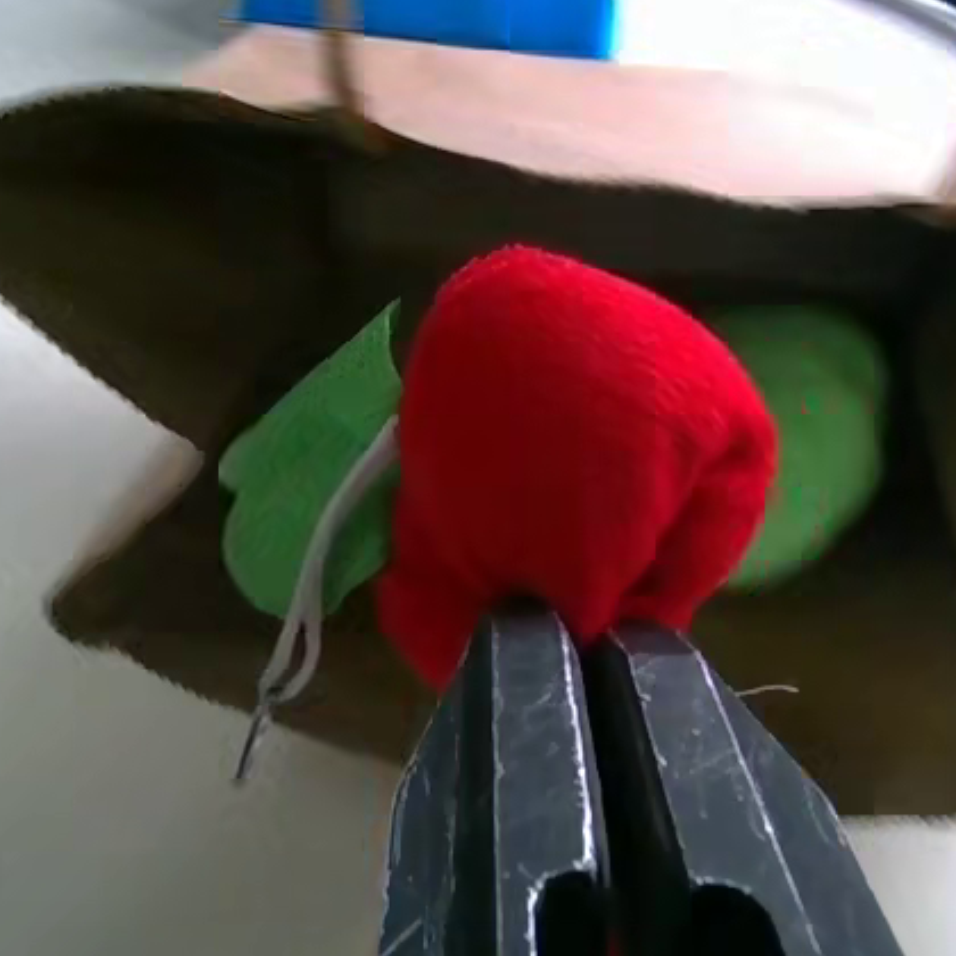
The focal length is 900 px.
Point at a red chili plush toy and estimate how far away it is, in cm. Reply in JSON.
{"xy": [588, 442], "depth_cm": 8.4}
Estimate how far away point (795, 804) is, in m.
0.06
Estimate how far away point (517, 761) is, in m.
0.06
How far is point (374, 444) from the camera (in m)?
0.13
